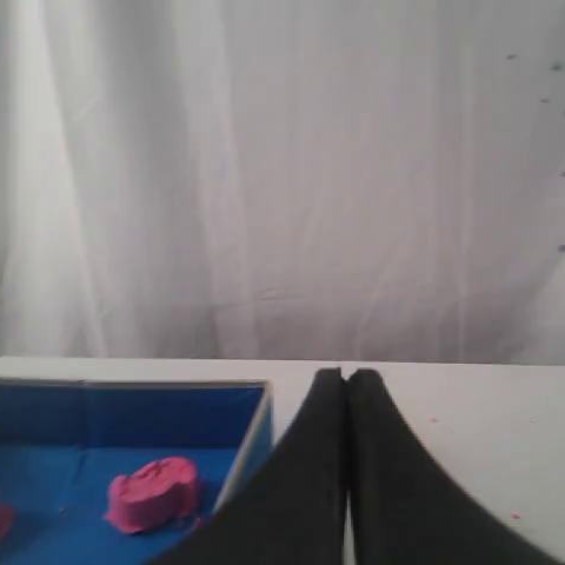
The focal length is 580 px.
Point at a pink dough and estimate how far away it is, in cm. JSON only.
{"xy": [157, 494], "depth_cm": 53.0}
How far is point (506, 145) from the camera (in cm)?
72.3
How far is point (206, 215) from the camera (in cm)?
82.1
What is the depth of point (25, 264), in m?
0.899
